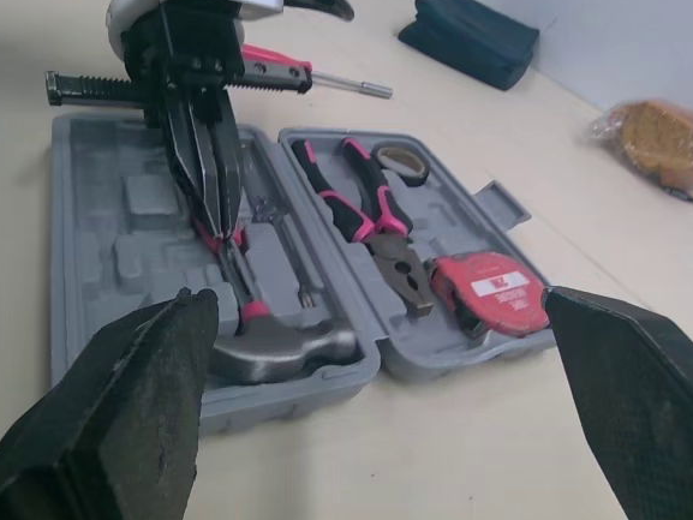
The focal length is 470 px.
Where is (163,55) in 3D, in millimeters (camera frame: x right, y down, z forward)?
(-79, -89, 204)

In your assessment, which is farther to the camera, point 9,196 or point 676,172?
point 676,172

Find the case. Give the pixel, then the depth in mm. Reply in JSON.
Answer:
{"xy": [93, 205], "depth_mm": 225}

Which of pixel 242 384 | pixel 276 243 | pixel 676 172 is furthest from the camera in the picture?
pixel 676 172

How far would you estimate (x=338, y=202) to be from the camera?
0.872 ft

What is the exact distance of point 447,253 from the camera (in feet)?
0.868

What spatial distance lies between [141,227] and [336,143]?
151mm

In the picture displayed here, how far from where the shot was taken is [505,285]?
24.8 cm

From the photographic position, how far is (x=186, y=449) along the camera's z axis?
0.079 m

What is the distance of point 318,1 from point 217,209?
4.59 inches

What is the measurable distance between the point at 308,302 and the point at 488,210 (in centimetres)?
15.8

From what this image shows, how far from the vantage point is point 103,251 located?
210mm

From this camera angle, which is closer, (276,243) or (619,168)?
(276,243)

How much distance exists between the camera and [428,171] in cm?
33.1

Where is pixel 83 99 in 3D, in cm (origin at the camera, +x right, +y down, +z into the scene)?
(-12.9, -7.9, 23.1)

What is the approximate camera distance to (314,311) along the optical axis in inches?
8.18

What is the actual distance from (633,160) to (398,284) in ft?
1.490

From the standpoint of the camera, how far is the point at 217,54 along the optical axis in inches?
8.45
